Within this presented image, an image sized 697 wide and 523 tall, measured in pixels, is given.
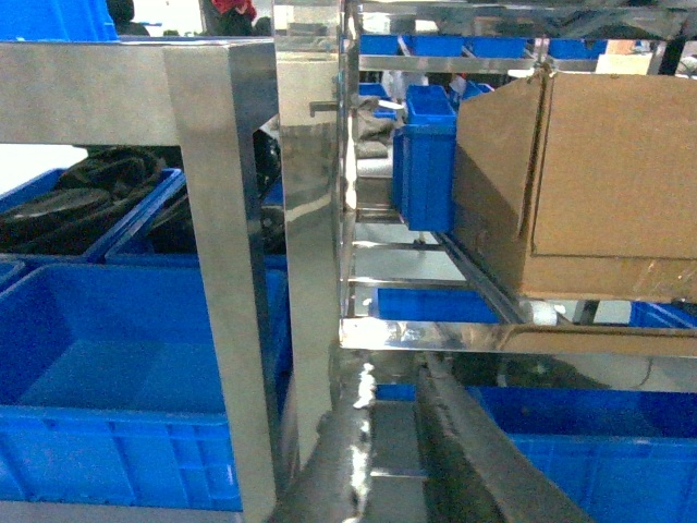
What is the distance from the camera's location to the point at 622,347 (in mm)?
347

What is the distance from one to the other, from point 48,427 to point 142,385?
0.711ft

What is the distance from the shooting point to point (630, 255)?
1.277 ft

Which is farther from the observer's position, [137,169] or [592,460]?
[137,169]

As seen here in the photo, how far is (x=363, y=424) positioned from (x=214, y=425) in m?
0.436

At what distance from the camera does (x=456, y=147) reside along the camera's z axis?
2.229 feet

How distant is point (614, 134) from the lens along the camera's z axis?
0.358 metres

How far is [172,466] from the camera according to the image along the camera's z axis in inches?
19.77

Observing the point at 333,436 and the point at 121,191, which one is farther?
the point at 121,191

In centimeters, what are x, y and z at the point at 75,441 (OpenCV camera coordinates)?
(-32.1, 19.5, 49.5)

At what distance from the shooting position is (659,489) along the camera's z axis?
2.055 ft

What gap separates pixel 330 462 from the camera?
6.7 cm

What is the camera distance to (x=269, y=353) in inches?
15.22

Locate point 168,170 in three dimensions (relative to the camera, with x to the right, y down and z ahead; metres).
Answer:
(-0.458, -0.239, 1.051)

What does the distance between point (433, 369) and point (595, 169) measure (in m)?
0.334

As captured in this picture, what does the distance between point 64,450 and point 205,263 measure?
0.367 meters

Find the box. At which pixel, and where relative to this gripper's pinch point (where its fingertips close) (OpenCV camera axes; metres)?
[610,184], offset (0.203, -0.095, 0.270)

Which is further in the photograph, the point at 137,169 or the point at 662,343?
the point at 137,169
